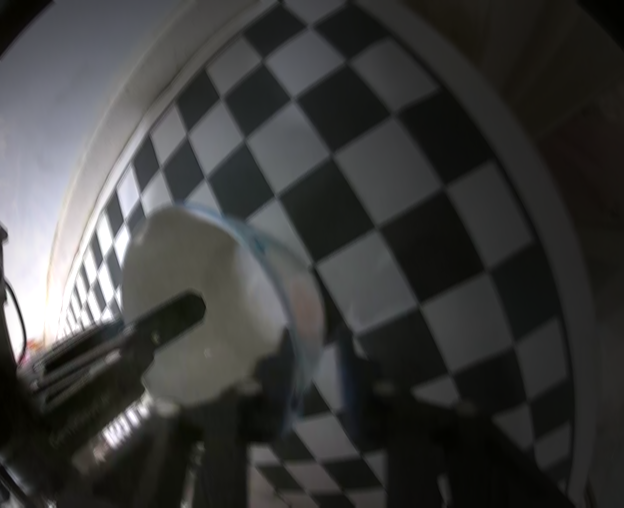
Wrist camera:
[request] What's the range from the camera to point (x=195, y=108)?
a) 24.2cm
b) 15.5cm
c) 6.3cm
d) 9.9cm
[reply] b) 15.5cm
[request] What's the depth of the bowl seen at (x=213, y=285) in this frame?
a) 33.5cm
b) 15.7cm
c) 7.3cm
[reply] b) 15.7cm
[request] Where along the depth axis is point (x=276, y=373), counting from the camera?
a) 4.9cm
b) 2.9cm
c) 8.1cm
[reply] c) 8.1cm
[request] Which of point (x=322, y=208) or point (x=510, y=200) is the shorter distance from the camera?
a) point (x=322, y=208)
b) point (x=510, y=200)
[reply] b) point (x=510, y=200)
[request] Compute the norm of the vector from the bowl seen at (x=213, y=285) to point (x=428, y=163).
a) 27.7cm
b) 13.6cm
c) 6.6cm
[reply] b) 13.6cm
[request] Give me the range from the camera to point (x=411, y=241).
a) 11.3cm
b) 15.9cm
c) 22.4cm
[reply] a) 11.3cm
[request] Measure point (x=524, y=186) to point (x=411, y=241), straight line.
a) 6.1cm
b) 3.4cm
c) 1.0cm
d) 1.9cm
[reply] a) 6.1cm
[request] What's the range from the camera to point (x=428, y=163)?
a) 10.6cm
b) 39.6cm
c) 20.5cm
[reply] a) 10.6cm
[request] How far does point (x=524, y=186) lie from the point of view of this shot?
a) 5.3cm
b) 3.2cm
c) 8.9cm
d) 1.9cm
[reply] c) 8.9cm
